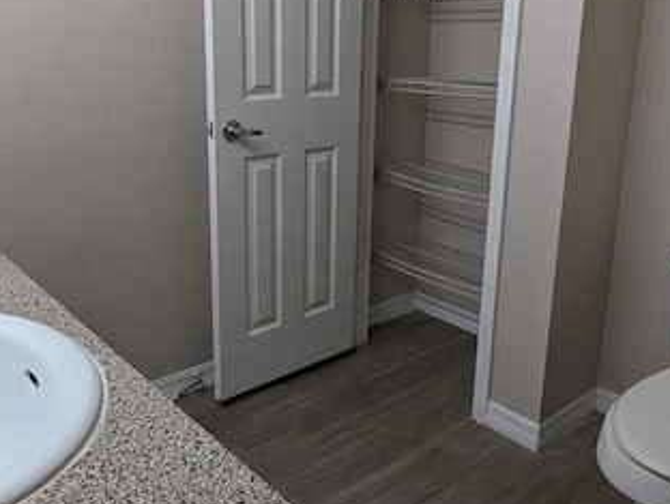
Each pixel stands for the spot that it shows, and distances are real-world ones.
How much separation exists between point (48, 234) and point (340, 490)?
1068 millimetres

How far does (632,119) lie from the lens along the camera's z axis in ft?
6.45

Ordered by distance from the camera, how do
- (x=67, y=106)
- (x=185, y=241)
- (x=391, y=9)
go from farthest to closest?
(x=391, y=9)
(x=185, y=241)
(x=67, y=106)

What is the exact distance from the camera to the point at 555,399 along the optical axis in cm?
208

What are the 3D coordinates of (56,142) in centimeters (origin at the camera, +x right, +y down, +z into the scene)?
(-76, -30, 178)

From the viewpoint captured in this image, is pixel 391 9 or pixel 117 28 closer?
pixel 117 28

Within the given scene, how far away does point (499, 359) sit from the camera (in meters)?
2.10

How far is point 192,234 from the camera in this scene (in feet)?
7.04

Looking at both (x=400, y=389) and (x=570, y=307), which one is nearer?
(x=570, y=307)

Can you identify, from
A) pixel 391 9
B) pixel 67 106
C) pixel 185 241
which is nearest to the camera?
pixel 67 106

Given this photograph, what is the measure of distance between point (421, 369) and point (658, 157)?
111 centimetres

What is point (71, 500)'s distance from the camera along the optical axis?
576 mm

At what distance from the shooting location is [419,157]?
112 inches

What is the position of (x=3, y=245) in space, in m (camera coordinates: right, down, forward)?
(-0.89, -0.02, 1.77)

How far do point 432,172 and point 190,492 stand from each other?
229 cm

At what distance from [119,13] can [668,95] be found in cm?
157

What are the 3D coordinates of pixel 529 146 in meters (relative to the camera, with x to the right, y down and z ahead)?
(0.54, -0.30, 1.85)

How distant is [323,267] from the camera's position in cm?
239

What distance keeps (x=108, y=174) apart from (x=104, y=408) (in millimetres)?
1331

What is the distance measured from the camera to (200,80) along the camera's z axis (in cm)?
202

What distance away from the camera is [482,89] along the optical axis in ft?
7.13

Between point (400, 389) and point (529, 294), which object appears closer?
point (529, 294)

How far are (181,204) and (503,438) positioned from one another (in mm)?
1235
